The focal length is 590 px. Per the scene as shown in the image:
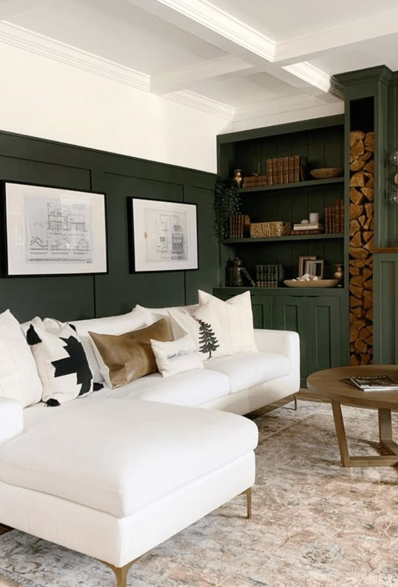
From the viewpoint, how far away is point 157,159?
205 inches

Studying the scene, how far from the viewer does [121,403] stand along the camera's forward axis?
287cm

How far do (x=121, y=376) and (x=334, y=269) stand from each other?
2980 mm

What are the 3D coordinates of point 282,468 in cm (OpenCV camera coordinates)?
(46, 97, 328)

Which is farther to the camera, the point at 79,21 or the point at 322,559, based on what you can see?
the point at 79,21

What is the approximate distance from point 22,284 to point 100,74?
5.89 feet

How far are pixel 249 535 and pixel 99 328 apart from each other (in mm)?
1725

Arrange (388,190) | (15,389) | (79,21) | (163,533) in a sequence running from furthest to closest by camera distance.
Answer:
1. (388,190)
2. (79,21)
3. (15,389)
4. (163,533)

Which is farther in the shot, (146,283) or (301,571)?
(146,283)

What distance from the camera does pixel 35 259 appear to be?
4056 millimetres

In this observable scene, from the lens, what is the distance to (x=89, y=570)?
2244 mm

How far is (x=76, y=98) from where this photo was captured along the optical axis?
4390mm

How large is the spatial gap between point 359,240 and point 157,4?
2.66 metres

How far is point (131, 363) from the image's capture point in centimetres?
350

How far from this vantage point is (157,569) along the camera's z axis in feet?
7.36

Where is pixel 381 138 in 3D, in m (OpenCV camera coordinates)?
(1.52, -1.29, 4.90)

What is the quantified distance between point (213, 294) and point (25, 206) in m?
2.48

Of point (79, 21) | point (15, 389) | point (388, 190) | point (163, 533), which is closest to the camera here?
point (163, 533)

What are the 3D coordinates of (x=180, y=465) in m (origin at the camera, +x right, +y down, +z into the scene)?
(-0.07, 0.64, 2.22)

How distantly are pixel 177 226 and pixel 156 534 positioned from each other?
3600 millimetres

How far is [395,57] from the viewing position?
449 cm

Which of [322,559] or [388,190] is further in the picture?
[388,190]

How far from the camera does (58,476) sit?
2150 millimetres
